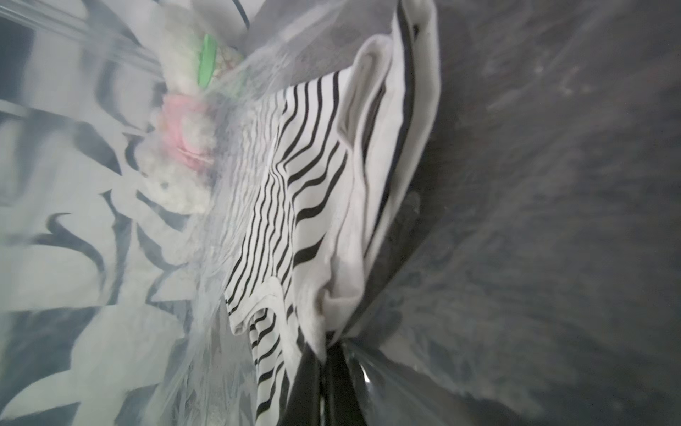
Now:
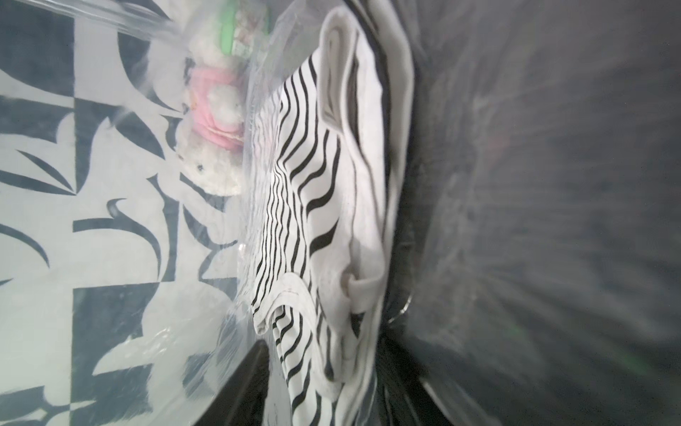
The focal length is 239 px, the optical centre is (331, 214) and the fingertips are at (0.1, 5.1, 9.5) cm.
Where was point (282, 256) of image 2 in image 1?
[270, 258]
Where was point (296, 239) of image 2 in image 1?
[285, 244]
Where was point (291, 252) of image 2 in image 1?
[279, 256]
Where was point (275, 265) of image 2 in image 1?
[261, 266]
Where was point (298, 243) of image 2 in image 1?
[287, 249]
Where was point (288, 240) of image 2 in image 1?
[279, 243]
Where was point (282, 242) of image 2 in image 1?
[272, 245]
